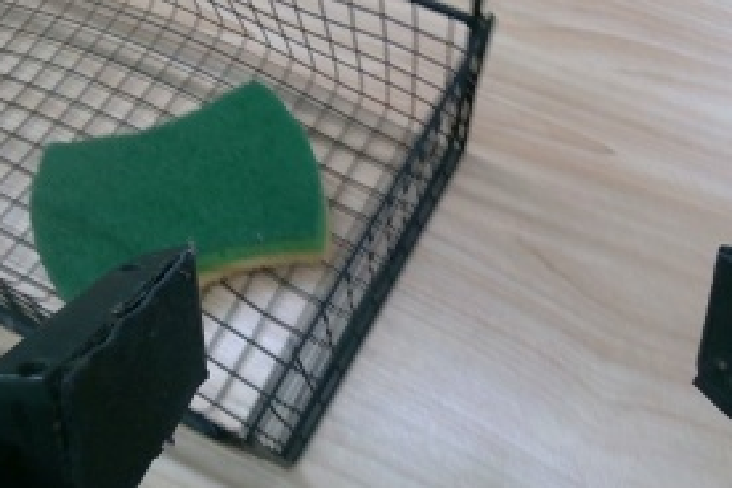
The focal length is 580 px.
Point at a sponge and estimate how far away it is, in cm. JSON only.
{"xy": [205, 181], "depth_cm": 21.4}
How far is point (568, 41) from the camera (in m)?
0.278
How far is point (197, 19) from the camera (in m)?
0.277
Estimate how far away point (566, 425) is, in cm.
19.9
